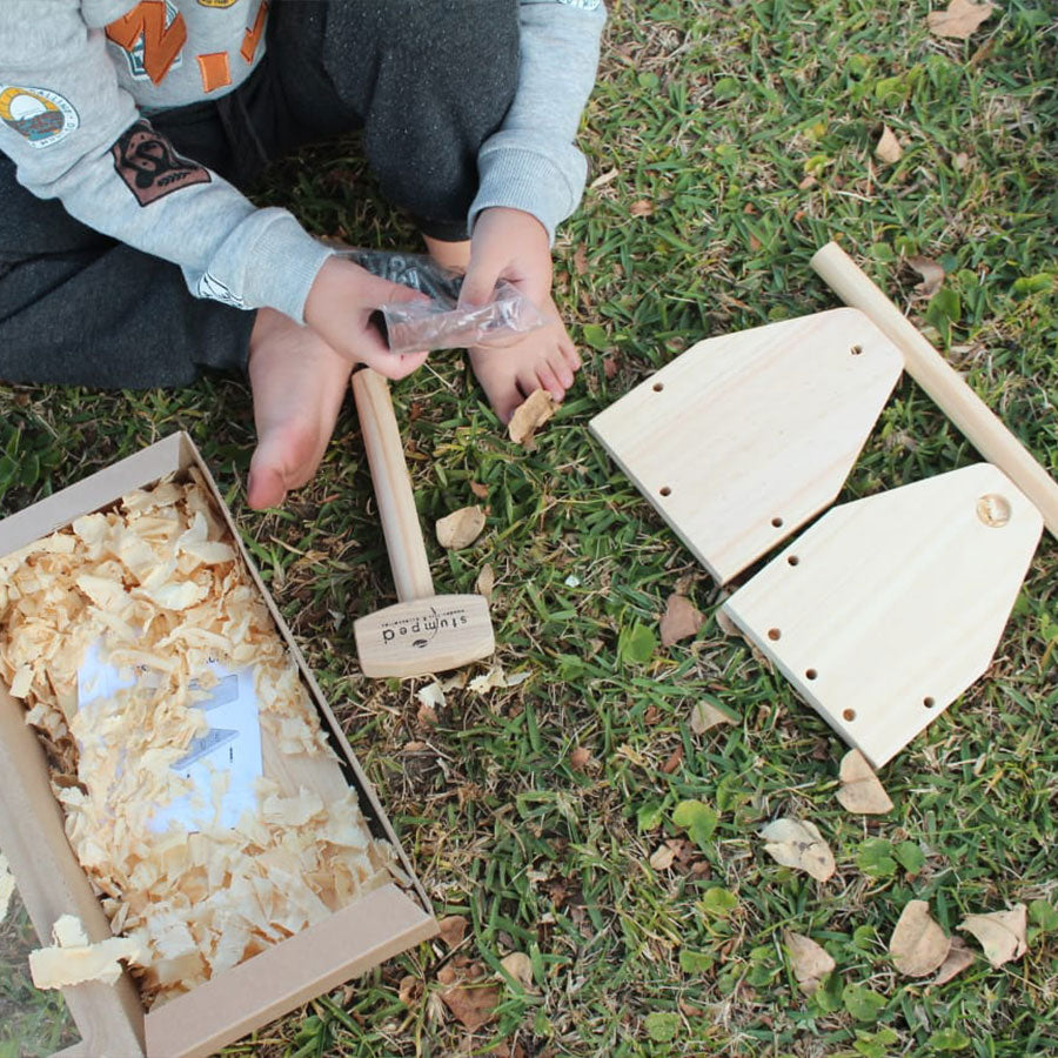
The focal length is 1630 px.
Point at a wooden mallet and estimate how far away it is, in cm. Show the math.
Position in the image: (419, 605)
Edges: (365, 368), (433, 671)
Span in pixels = √((433 − 365)² + (671 − 368)²) = 311 px
True span ≈ 19.7 cm
Depth = focal length × true span ÷ span in pixels = 1630 × 19.7 ÷ 311 = 103.3 cm
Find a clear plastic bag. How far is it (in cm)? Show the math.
Position in the image: (443, 306)
Edges: (340, 254), (535, 329)
Span in pixels = √((535 − 340)² + (329 − 254)²) = 209 px
True span ≈ 12.8 cm
Depth = focal length × true span ÷ span in pixels = 1630 × 12.8 ÷ 209 = 99.8 cm
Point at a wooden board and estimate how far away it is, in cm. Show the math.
Position in the image: (895, 602)
Edges: (796, 687), (1022, 494)
Span in pixels = √((1022 − 796)² + (687 − 494)²) = 297 px
True span ≈ 19.1 cm
Depth = focal length × true span ÷ span in pixels = 1630 × 19.1 ÷ 297 = 104.8 cm
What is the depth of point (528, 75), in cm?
103.5
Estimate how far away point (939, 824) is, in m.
1.026
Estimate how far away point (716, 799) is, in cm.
103.1
